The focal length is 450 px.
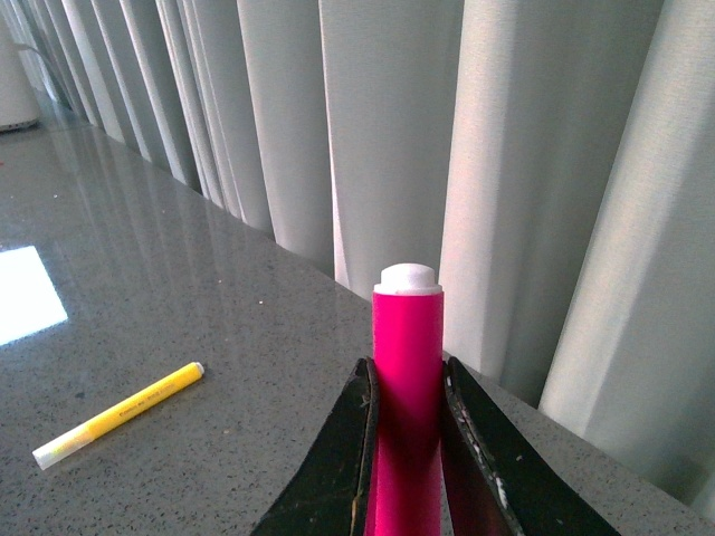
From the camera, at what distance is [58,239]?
2.083 ft

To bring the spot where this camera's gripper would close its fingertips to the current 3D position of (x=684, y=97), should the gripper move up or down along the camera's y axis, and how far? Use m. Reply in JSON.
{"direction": "up", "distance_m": 0.102}

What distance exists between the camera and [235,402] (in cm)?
38.0

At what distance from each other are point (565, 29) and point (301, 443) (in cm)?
33.4

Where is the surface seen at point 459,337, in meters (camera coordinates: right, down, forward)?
(0.095, 0.060, 0.416)

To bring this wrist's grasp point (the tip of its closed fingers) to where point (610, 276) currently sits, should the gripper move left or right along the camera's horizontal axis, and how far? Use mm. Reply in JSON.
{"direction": "right", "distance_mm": 145}

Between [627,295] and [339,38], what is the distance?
283mm

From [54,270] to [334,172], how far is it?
0.403 meters

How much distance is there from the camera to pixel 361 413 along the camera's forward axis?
0.078m

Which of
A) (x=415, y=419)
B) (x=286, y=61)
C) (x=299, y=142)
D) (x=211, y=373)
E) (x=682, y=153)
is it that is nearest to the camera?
(x=415, y=419)

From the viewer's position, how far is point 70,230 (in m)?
0.658

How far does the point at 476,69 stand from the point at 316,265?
0.360m

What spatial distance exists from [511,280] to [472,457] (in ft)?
1.035

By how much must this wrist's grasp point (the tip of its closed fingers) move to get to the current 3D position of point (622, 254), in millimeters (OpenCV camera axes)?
(144, -34, 153)

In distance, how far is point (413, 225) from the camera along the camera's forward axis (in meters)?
0.433

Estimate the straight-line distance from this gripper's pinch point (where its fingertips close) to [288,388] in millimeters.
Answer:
312

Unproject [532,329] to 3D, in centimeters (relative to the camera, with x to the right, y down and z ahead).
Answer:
(15.3, 4.9, 38.9)

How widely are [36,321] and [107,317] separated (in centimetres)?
7.8

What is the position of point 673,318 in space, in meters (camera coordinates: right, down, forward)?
(0.193, 0.028, 0.270)

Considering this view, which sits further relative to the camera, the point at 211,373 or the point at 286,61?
the point at 286,61

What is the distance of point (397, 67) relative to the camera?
1.166 feet

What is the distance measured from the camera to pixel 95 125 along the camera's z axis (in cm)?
111.6

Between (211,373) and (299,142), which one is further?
(299,142)

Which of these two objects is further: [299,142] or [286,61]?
[299,142]

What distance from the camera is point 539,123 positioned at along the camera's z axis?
0.956 feet

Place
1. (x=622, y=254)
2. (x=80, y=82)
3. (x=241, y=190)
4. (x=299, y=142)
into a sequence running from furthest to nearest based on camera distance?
(x=80, y=82), (x=241, y=190), (x=299, y=142), (x=622, y=254)

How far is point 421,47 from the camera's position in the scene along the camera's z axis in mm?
343
